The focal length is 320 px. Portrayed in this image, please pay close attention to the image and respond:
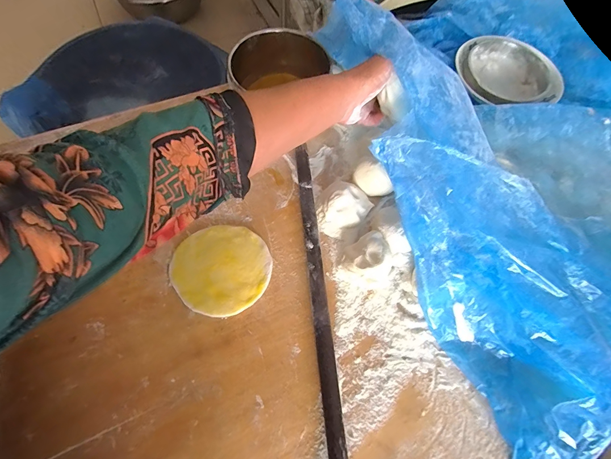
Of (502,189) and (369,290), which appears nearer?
(502,189)

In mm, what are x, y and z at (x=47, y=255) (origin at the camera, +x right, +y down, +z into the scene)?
(-135, 14, 165)

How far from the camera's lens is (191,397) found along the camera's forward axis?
0.368 meters

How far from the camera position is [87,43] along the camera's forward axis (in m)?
0.796

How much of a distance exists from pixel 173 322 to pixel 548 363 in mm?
449

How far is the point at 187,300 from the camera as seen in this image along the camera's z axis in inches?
16.17

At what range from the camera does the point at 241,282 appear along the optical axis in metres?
0.419

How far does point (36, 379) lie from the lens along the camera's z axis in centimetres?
36.8

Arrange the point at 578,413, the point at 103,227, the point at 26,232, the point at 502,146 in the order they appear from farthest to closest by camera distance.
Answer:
the point at 502,146
the point at 578,413
the point at 103,227
the point at 26,232

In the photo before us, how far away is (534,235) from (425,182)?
0.140 metres

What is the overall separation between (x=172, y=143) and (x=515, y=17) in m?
0.715

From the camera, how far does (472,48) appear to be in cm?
60.0

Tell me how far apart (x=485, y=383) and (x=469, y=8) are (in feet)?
2.250

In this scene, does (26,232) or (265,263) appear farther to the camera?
(265,263)

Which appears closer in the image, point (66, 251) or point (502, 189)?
point (66, 251)

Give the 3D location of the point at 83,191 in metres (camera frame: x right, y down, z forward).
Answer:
(-0.132, -0.022, 0.188)

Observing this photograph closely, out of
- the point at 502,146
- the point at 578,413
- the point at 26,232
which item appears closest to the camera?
the point at 26,232

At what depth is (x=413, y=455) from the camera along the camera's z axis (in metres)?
0.355

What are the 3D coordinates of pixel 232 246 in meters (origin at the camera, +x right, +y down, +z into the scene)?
(-0.100, 0.024, 0.436)

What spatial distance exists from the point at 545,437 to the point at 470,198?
28.3 centimetres

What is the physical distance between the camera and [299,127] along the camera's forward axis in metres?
0.337

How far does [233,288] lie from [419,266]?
0.239 meters

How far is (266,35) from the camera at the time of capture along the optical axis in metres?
0.497
